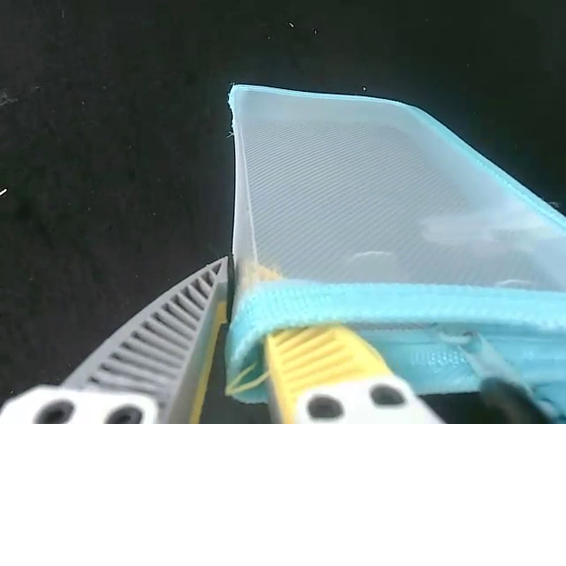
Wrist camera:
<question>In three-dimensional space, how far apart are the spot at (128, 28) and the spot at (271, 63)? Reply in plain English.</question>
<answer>Going straight from the spot at (128, 28) to the spot at (271, 63) covers 14.5cm.</answer>
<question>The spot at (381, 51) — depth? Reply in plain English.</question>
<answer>From the viewpoint of this photo, the spot at (381, 51) is 32.9cm away.</answer>
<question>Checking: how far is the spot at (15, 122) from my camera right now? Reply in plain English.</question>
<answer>The spot at (15, 122) appears at a camera distance of 37.7cm.</answer>
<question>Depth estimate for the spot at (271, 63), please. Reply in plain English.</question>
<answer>From the lens, the spot at (271, 63) is about 34.4cm away.</answer>
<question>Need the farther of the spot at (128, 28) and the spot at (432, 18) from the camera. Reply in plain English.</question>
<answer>In terms of distance to the camera, between the spot at (128, 28) and the spot at (432, 18) the larger belongs to the spot at (128, 28).</answer>
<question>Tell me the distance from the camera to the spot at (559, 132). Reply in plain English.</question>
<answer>The spot at (559, 132) has a depth from the camera of 29.4cm.</answer>
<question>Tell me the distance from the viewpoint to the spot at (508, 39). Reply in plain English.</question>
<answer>Measured from the camera, the spot at (508, 39) is 31.1cm away.</answer>
